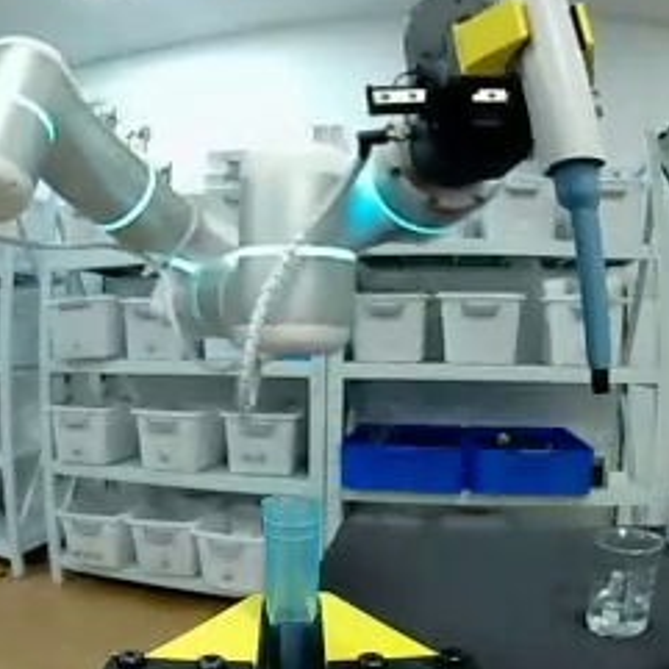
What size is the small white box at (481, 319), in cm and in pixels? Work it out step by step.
Actual span: about 22.9 cm
Edges: (481, 292), (481, 362)
Span in the image = 362 - 292 = 70 px
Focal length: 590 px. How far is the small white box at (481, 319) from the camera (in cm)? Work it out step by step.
Distance from the camera = focal length * actual span / span in the image = 590 * 22.9 / 70 = 193.0 cm
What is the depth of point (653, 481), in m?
1.751
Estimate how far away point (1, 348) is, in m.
2.272
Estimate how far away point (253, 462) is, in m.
2.127
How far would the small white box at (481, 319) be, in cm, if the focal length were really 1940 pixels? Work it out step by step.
Distance from the camera = focal length * actual span / span in the image = 1940 * 22.9 / 70 = 634.7 cm
